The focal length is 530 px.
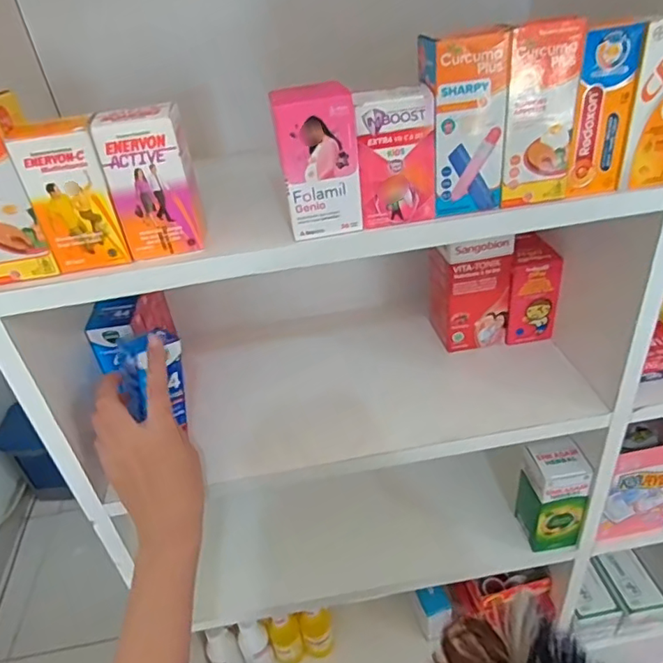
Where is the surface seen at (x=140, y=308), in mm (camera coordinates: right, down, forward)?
(-191, -23, 536)

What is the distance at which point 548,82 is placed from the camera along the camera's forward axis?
1.076 ft

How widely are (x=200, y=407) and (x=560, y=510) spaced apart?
1.320 feet

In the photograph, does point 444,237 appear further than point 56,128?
Yes

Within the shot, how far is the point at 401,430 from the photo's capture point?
0.544 m

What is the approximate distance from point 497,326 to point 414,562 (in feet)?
1.000

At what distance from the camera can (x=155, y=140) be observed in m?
0.328

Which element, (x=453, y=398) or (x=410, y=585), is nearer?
(x=453, y=398)

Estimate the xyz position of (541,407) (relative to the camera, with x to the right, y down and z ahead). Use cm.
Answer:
(20.7, 7.5, 52.6)

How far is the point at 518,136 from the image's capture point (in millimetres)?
346

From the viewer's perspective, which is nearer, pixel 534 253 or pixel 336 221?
pixel 336 221

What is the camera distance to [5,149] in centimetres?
31.5

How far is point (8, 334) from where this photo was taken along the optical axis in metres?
0.372

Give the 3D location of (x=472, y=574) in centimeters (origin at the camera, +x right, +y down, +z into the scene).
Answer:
(16.5, 28.5, 62.6)

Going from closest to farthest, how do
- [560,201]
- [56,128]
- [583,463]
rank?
[56,128]
[560,201]
[583,463]

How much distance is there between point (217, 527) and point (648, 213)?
549 mm

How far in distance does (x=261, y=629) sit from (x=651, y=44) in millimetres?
758

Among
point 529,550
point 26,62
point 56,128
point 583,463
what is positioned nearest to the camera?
point 56,128

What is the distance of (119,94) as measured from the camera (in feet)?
1.739

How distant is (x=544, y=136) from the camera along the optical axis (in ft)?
1.151

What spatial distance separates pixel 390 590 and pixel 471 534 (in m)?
0.118

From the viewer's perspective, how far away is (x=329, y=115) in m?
0.324

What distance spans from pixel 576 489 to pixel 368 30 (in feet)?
1.606
